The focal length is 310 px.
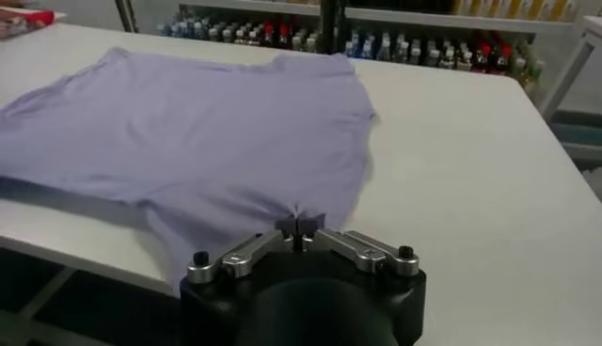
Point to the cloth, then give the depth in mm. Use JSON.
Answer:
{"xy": [189, 132], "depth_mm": 453}

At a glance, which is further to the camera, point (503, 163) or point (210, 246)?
point (503, 163)

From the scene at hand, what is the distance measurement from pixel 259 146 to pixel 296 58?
1.065ft

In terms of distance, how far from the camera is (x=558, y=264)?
1.004 feet

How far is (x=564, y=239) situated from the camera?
0.330 metres

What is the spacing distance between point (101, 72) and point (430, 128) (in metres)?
0.611

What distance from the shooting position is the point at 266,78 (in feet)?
1.950

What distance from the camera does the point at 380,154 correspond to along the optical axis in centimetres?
43.5

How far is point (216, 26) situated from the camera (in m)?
1.579

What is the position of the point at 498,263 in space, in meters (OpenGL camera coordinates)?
(0.191, -0.086, -0.305)

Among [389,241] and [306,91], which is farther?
[306,91]

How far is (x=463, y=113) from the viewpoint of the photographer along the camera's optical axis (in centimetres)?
52.6

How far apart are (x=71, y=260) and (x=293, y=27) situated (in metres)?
1.520

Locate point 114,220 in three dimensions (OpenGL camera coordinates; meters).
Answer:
(-0.205, -0.047, -0.335)

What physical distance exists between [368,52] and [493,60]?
0.544 metres

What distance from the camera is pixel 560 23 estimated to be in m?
1.192

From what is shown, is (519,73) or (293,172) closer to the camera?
(293,172)

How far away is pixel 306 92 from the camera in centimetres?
55.4
